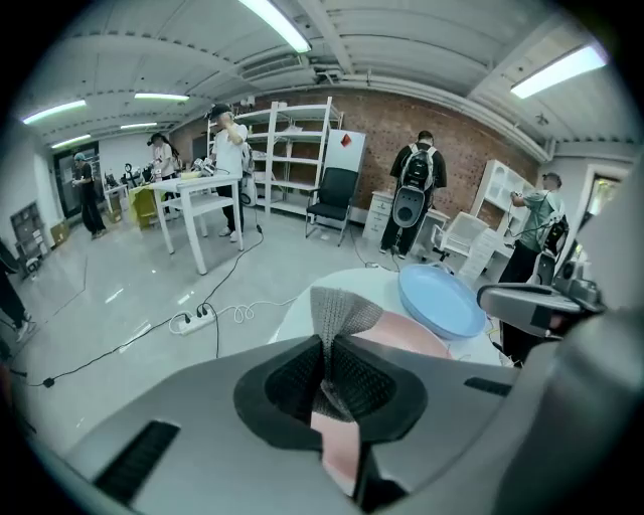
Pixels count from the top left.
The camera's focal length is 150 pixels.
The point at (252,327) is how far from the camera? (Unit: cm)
86.8 centimetres from the camera.
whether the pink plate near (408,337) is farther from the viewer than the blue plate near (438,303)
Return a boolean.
false
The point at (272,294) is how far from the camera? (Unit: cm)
Somewhere near 113.7 centimetres.
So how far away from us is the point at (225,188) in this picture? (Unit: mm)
1414 millimetres from the camera.
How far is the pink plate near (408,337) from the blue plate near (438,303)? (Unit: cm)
~16.8 centimetres
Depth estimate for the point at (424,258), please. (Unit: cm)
I'd say 205.5 centimetres.
